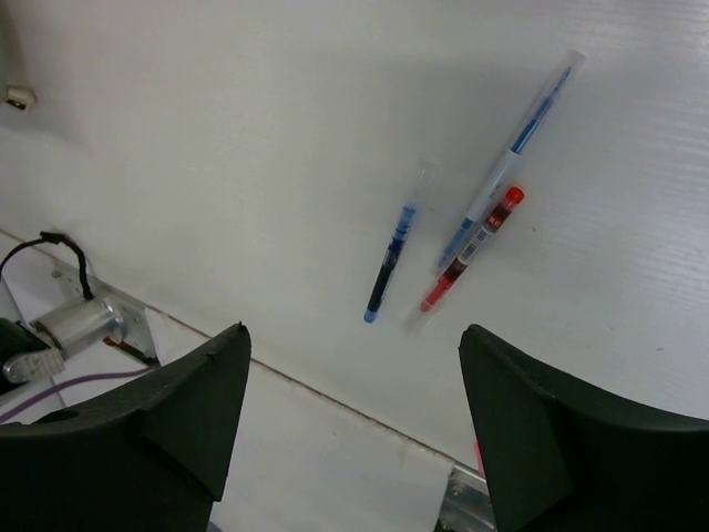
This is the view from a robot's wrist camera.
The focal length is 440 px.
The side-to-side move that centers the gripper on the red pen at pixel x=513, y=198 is 90 mm right.
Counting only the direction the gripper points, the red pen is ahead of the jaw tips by 112 mm.
